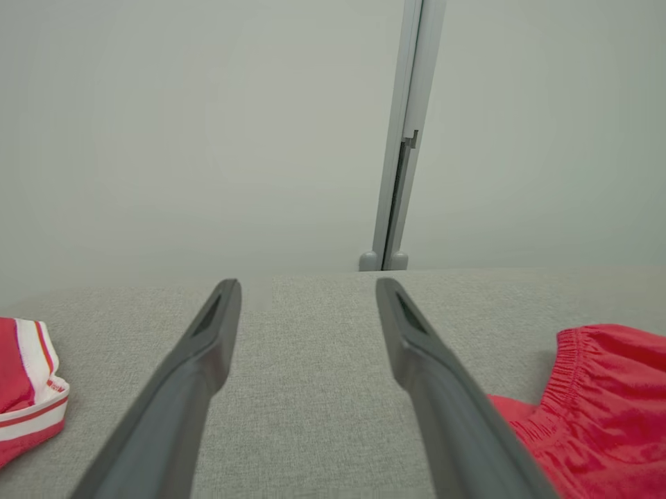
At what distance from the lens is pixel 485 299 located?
0.40 m

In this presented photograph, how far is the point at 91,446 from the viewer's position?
20.5cm

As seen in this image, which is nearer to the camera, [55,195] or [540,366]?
[540,366]

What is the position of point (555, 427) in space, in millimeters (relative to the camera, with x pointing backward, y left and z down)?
(-209, -139, 112)

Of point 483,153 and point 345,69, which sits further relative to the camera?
point 483,153

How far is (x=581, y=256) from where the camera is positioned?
0.90 meters

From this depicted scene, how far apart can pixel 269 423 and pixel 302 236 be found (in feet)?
1.81

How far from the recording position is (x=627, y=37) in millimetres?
666

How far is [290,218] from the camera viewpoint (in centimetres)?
73.5

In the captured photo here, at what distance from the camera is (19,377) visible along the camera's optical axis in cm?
23.5

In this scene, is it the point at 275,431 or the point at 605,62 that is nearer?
the point at 275,431

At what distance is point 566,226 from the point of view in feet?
2.78

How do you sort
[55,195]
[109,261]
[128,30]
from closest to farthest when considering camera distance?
[128,30], [55,195], [109,261]

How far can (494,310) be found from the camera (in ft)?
1.23

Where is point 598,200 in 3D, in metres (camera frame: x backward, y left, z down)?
(-0.828, -0.636, -0.117)

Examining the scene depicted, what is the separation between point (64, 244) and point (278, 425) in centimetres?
71.0

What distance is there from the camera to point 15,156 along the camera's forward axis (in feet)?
1.95

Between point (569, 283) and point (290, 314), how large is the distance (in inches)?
14.59

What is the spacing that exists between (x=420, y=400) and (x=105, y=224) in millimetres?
782

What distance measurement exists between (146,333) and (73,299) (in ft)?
0.44

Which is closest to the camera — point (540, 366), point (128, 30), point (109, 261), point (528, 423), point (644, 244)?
point (528, 423)

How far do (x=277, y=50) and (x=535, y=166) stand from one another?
59.1cm

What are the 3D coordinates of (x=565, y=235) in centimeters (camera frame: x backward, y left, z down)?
(-86.1, -57.9, -3.4)
